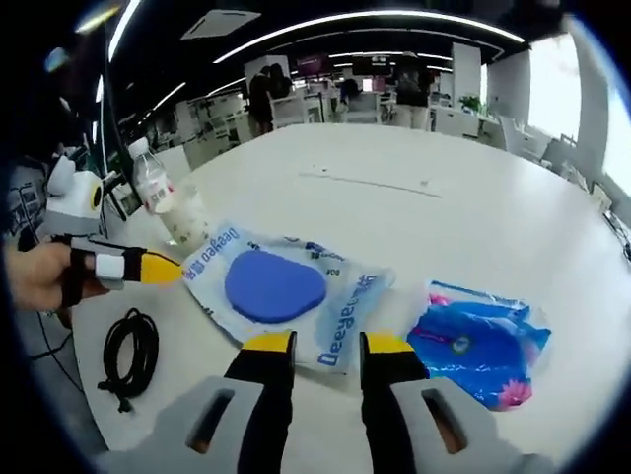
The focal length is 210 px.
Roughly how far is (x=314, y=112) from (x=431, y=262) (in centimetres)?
359.6

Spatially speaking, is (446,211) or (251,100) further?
(251,100)

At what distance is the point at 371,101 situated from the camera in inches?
83.96

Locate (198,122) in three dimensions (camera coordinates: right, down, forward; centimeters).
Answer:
(-333.1, -311.2, 407.8)

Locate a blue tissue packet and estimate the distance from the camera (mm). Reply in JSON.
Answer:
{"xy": [473, 341], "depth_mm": 117}

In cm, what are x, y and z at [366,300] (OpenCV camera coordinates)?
(3.1, 4.5, 15.1)

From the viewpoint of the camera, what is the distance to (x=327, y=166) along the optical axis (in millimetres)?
433

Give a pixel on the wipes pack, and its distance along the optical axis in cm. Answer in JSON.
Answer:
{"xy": [286, 295], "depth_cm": 17.9}

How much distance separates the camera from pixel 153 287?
0.685ft

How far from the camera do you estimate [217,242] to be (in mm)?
232

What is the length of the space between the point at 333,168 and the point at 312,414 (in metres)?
0.415

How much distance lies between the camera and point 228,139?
3.964 m

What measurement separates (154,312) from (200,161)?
4.762 m

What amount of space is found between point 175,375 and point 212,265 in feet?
0.442

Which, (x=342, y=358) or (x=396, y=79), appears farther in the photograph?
(x=396, y=79)

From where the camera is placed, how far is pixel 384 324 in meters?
0.161

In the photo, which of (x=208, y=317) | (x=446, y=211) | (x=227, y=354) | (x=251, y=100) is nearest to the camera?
(x=227, y=354)

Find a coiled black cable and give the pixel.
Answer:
(128, 356)

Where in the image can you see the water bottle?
[164,201]

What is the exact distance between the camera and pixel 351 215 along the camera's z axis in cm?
28.2

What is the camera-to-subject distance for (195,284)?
195 mm
